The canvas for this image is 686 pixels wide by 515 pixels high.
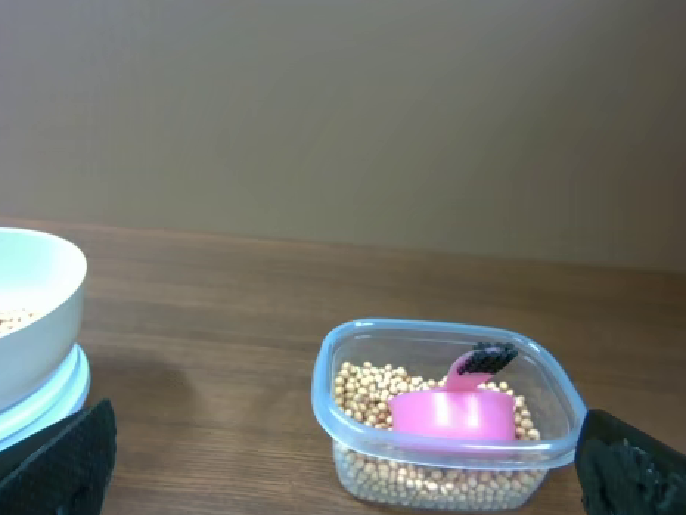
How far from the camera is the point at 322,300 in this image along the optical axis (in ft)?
1.655

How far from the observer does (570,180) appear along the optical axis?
603 mm

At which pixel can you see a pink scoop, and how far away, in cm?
[456,413], 25.8 cm

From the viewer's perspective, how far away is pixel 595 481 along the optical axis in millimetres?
88

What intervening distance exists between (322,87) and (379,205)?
0.162 meters

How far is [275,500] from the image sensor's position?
288mm

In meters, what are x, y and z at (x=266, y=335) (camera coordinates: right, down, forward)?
(-0.070, 0.072, 0.441)

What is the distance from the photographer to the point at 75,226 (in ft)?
2.025

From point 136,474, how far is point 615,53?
623 mm

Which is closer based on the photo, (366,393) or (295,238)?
(366,393)

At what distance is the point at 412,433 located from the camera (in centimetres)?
26.5

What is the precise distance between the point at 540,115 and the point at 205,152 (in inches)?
16.08

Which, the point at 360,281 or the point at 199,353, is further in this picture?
the point at 360,281

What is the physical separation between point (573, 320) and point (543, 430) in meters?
0.241

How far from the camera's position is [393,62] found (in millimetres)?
544

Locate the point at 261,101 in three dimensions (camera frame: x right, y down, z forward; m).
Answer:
(-0.095, -0.184, 0.562)

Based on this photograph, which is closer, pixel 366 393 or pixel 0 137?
pixel 366 393

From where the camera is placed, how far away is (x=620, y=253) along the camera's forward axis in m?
0.646
